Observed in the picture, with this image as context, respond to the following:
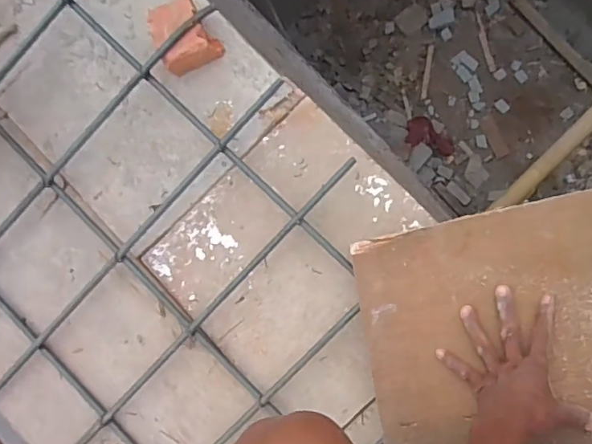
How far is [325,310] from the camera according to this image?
0.712 m

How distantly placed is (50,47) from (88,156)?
0.169 metres

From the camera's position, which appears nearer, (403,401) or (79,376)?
(403,401)

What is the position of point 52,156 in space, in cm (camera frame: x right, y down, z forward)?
(-34.1, -8.9, 84.0)

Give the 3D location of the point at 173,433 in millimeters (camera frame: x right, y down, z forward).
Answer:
(-161, 285, 731)

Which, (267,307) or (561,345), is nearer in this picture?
(561,345)

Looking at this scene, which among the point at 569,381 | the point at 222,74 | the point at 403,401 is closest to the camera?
the point at 569,381

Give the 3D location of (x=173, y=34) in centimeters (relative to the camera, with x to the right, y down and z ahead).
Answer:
(-15.7, -24.4, 77.6)

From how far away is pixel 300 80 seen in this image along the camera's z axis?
275.7 cm

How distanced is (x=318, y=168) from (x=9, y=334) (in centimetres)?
47.7

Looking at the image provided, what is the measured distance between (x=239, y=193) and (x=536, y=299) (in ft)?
1.353

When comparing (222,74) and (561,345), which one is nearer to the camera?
(561,345)

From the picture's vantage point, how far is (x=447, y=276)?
628mm

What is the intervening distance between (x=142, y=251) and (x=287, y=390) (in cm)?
28.2

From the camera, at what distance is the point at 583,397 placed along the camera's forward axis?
0.555 meters

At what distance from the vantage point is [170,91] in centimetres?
79.4

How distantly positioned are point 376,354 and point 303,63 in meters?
2.385

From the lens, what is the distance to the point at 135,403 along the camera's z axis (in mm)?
741

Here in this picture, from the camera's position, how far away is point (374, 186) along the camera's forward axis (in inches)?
28.67

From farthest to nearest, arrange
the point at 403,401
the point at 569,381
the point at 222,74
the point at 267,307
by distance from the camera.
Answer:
the point at 222,74 > the point at 267,307 > the point at 403,401 > the point at 569,381

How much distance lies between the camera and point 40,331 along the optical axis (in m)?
0.790

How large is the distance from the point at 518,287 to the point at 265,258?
1.075 feet

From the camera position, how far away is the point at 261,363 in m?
0.720
